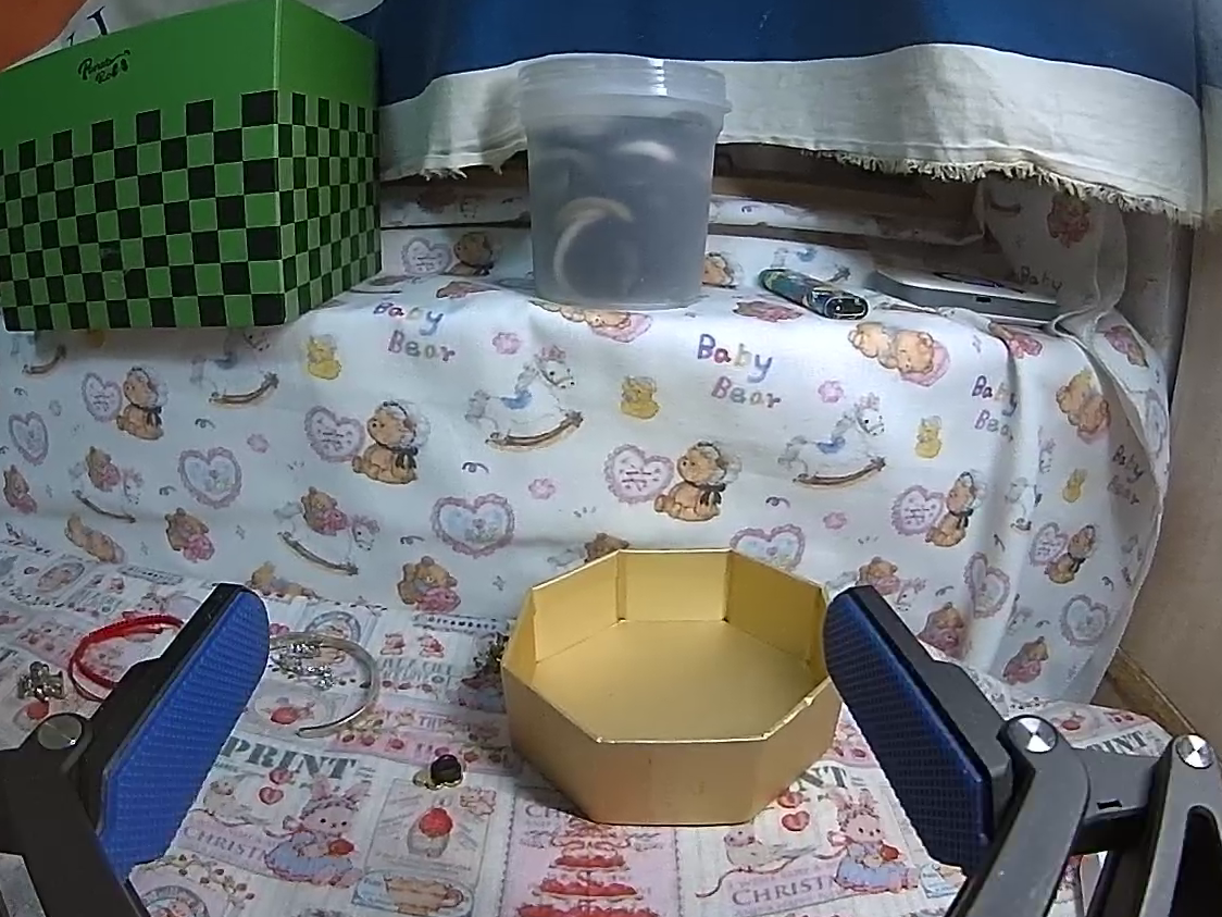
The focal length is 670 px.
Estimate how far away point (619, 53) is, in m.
0.300
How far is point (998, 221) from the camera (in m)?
0.324
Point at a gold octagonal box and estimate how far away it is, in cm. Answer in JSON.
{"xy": [671, 691], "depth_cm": 24.3}
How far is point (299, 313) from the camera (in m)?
0.256
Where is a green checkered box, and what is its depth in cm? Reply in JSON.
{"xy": [182, 171], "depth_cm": 22.4}
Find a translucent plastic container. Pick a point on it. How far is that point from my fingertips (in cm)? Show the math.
Where the fingertips would meet: at (553, 580), depth ≈ 12.9 cm
Translucent plastic container: at (623, 132), depth ≈ 24.9 cm
Ahead = object depth - fingertip depth = 24.9 - 12.9 = 12.0 cm
Right of the fingertips ≈ 2.9 cm
Down from the fingertips ≈ -14.1 cm
Straight-line distance = √(ahead² + right² + down²) = √(12.0² + 2.9² + (-14.1)²) = 18.7 cm
